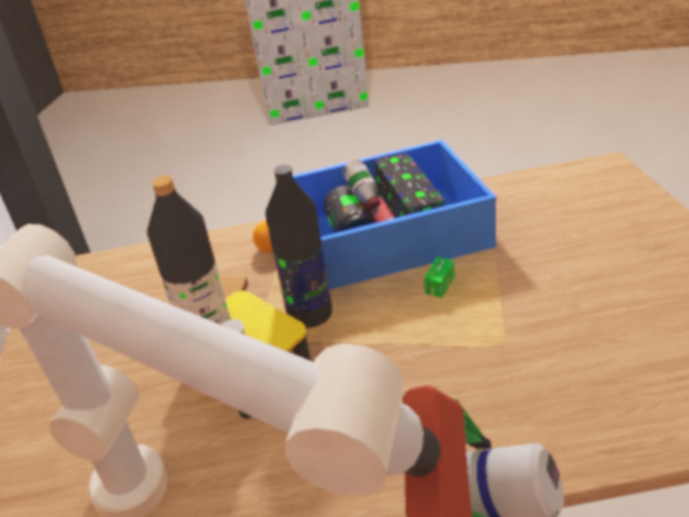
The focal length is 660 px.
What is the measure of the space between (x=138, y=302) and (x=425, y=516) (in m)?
0.335

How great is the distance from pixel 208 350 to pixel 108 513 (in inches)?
18.35

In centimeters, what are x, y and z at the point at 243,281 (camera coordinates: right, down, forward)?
(-20.3, 4.4, 130.7)

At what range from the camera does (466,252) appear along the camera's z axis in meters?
1.328

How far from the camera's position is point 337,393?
1.784ft

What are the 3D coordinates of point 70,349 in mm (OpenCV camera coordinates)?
(-331, 110, 779)

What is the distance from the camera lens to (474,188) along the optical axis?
52.77 inches

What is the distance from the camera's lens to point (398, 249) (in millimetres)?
1278

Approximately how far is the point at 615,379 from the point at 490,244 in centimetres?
36.5

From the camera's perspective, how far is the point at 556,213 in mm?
1412

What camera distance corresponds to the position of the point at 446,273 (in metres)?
1.234

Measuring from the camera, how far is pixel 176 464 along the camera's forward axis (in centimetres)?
100.7

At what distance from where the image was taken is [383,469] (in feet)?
1.739

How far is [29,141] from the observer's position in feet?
7.193

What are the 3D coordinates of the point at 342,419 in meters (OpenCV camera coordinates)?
(-0.003, 0.123, 0.523)

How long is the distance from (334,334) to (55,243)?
1.884 ft
